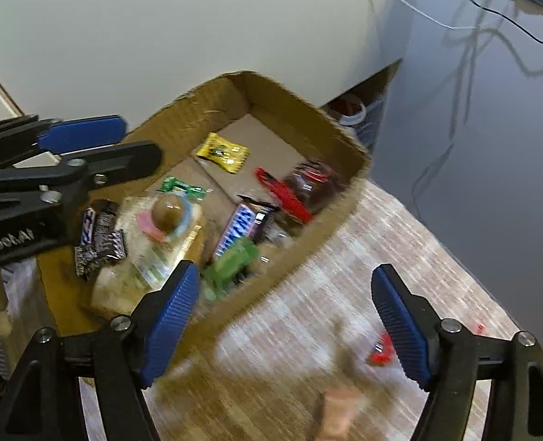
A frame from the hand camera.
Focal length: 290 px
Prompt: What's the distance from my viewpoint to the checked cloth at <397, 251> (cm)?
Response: 21.4cm

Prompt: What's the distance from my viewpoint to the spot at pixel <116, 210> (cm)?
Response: 22.7cm

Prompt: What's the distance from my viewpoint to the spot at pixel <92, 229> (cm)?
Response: 21.8cm

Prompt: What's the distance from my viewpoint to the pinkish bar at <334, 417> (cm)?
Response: 16.6cm

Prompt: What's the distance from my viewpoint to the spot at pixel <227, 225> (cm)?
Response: 22.3cm

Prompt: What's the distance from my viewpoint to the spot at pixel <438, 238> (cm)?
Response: 80.1cm

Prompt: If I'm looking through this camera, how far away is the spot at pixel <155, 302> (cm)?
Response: 8.8cm

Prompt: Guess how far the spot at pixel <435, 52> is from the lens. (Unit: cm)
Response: 43.2cm

